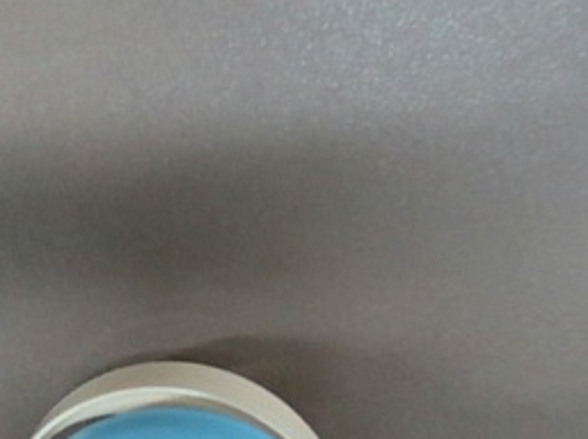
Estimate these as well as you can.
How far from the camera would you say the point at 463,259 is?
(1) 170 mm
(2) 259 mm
1
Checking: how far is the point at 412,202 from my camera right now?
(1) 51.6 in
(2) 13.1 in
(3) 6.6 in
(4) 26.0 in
3
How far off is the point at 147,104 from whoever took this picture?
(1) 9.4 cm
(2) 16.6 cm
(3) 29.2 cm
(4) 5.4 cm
2
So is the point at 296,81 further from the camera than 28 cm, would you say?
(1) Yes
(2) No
2
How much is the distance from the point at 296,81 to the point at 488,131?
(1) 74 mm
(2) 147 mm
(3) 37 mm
3
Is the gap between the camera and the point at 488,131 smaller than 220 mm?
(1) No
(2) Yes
2
